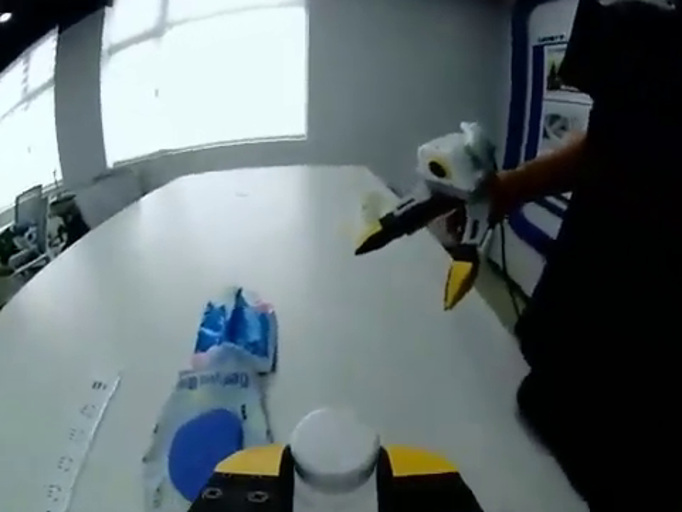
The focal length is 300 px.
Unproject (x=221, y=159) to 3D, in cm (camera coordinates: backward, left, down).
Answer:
(-198.6, 85.2, -71.9)

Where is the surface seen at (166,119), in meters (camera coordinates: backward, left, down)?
(-1.779, 1.261, -1.047)

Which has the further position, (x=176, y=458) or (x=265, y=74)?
(x=265, y=74)

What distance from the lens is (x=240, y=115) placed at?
6.133 feet

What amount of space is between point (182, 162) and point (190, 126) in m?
0.28

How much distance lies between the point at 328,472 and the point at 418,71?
225.2 cm

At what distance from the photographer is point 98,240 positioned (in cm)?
85.1

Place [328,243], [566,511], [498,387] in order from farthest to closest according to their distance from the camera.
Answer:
[328,243]
[498,387]
[566,511]

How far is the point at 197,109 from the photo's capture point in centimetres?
179.1

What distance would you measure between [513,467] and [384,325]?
26.5 centimetres

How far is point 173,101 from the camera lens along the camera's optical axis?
5.632 ft

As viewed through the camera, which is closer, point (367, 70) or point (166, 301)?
point (166, 301)

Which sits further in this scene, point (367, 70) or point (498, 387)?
point (367, 70)

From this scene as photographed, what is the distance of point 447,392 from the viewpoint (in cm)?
31.2

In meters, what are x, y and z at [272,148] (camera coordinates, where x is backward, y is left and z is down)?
(-1.996, 0.476, -0.769)

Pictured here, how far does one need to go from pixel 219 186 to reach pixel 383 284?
1.06 m

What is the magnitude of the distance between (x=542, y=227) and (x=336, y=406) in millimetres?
1819

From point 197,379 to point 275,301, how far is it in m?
0.20

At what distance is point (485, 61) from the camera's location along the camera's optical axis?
170.0 cm

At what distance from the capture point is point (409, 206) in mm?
380

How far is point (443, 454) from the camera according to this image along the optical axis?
0.784ft

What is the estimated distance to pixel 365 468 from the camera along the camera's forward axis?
0.273 feet

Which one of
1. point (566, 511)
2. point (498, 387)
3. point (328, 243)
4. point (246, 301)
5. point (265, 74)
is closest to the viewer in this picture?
point (566, 511)
